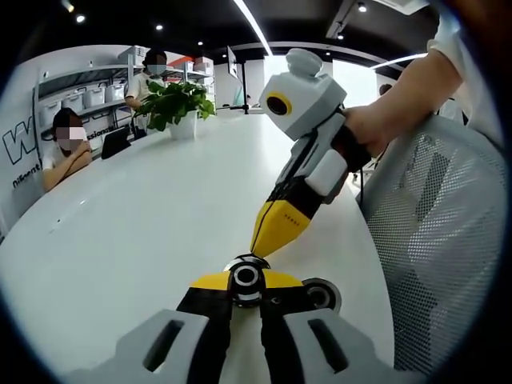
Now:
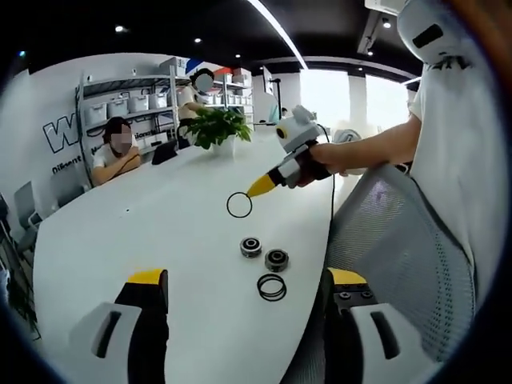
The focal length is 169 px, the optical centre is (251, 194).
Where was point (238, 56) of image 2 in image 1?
[200, 43]
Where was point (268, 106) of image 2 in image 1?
[231, 90]
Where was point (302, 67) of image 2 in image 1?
[266, 53]
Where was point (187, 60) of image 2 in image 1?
[147, 49]
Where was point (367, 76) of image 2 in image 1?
[334, 61]
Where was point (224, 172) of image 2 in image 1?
[183, 154]
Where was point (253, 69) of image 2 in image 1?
[215, 57]
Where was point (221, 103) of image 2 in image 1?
hidden
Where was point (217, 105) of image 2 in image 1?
hidden
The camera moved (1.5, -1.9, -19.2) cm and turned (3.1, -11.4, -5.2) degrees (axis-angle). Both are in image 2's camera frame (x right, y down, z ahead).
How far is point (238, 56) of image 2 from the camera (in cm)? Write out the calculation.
Match in image 1: (200, 43)
Lens distortion: too large to triangulate
Estimated depth ≈ 367.4 cm
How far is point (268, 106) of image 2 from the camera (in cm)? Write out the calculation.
Match in image 1: (231, 90)
Lens distortion: too large to triangulate
Estimated depth ≈ 516.9 cm
